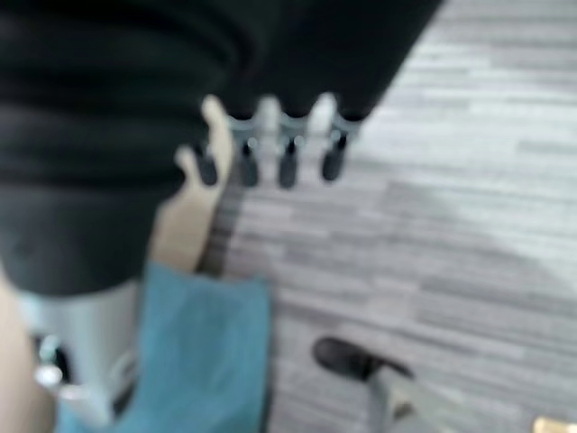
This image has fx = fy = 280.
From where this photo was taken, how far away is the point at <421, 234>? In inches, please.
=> Roughly 22.0 inches.
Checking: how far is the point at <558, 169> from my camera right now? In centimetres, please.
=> I'd say 53.3 centimetres.
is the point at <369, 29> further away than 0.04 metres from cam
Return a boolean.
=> true
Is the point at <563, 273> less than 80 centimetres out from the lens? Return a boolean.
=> true
